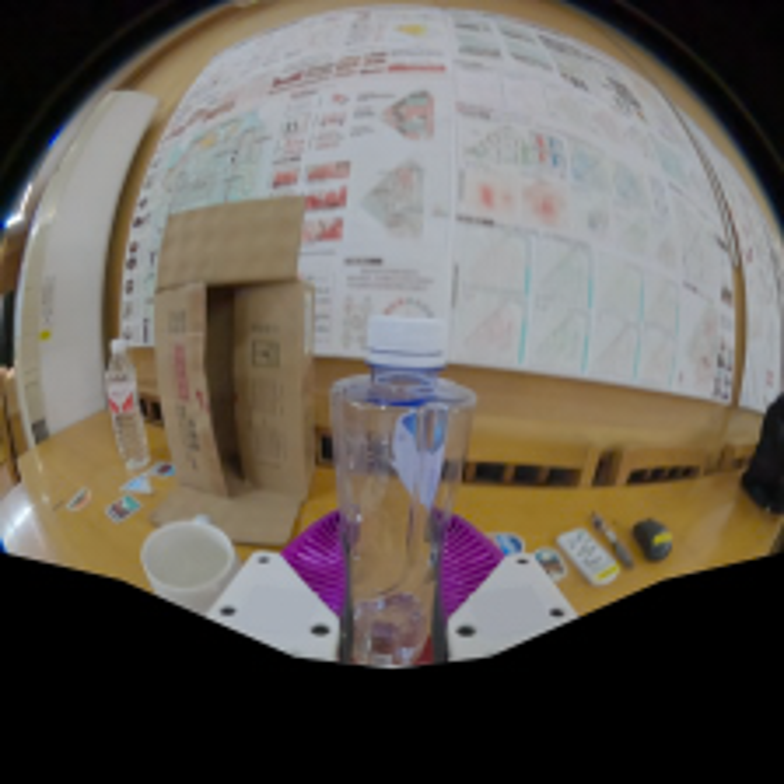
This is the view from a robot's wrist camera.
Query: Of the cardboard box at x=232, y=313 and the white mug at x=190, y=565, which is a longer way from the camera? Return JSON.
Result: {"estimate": "cardboard box"}
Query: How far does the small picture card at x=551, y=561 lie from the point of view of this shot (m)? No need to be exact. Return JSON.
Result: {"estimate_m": 0.30}
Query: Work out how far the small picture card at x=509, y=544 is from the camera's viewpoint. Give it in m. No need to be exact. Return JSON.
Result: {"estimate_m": 0.34}
